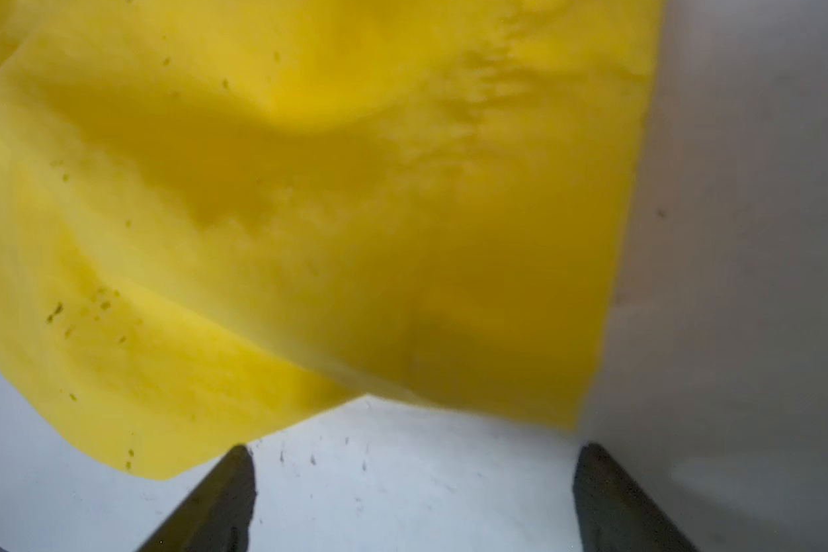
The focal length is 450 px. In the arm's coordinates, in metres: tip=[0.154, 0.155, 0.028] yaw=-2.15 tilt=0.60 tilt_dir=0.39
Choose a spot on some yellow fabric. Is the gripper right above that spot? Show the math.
Yellow fabric: pixel (249, 73)
Spot straight below the gripper: (449, 419)
Offset right in the picture ≈ -0.040 m
Offset up in the picture ≈ 0.078 m
Picture right, in the arm's axes = (cos(yaw), sin(yaw)) = (cos(-2.15), sin(-2.15)) = (-0.547, -0.837)
Picture up, in the arm's axes = (-sin(yaw), cos(yaw)) = (0.837, -0.547)
Move = offset right * picture right + offset up * picture up = -0.040 * (-0.547, -0.837) + 0.078 * (0.837, -0.547) = (0.087, -0.009) m
Target = tip + move = (0.154, 0.155) + (0.087, -0.009) = (0.241, 0.146) m
Distance to move = sqrt(0.087^2 + (-0.009)^2) = 0.087 m
Lined up (within 0.02 m)? 0.087 >= 0.02, so no
